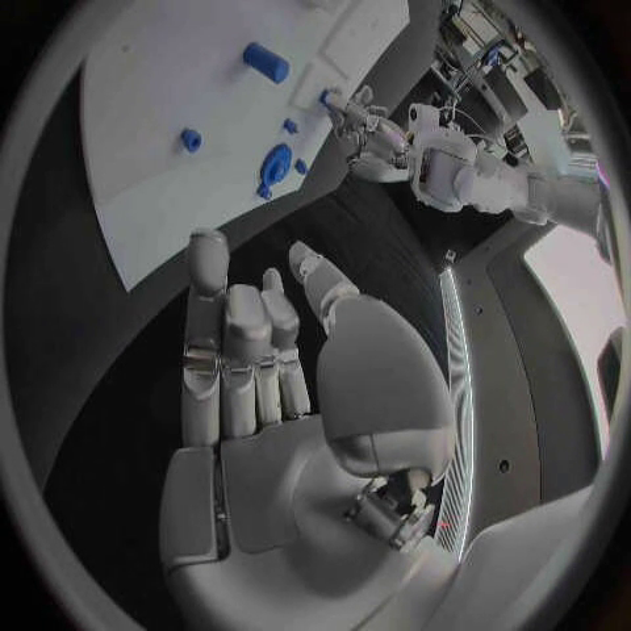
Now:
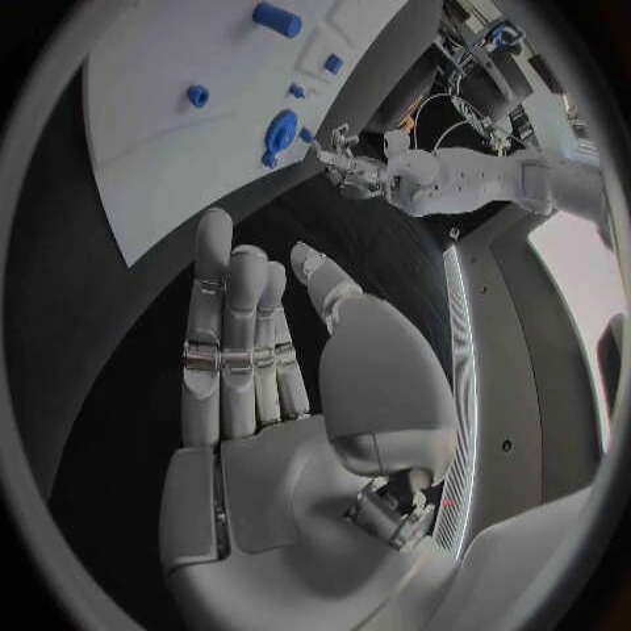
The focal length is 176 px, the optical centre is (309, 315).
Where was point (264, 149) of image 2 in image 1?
[259, 182]
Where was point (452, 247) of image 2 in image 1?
[449, 269]
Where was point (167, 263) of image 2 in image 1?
[165, 287]
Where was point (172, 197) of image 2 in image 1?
[171, 228]
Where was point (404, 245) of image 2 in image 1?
[400, 268]
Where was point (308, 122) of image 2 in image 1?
[303, 155]
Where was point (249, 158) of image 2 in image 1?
[245, 190]
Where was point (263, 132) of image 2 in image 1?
[258, 166]
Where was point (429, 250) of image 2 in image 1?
[425, 273]
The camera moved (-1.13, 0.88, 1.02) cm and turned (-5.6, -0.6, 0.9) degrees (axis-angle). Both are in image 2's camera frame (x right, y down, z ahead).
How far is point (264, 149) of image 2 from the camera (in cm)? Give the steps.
Same point in image 1: (259, 182)
Lens distortion: too large to triangulate
Depth ≈ 21.8 cm
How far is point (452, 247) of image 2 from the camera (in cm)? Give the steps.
Same point in image 1: (449, 269)
Lens distortion: too large to triangulate
Depth ≈ 188.5 cm
